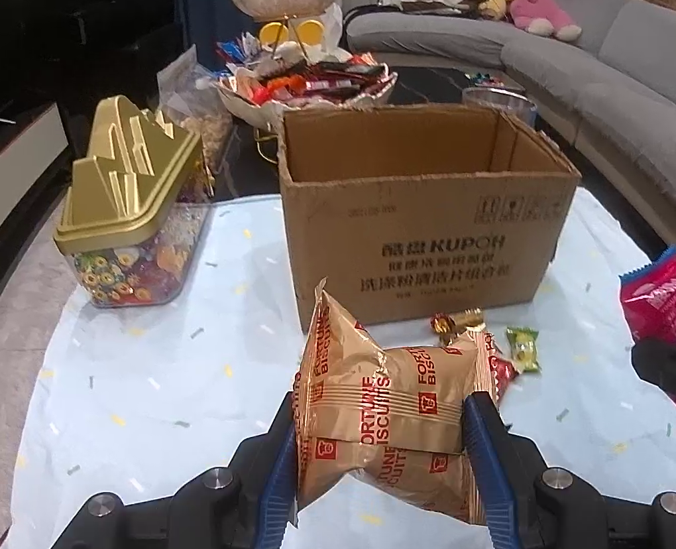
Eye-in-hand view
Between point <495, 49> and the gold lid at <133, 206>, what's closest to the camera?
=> The gold lid at <133, 206>
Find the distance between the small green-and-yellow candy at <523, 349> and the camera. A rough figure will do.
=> About 32 centimeters
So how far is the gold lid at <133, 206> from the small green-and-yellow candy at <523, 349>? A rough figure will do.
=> About 37 centimeters
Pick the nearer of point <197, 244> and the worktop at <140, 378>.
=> The worktop at <140, 378>
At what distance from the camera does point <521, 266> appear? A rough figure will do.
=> About 33 centimeters
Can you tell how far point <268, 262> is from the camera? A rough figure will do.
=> About 43 centimeters
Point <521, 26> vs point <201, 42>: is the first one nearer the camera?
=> Yep
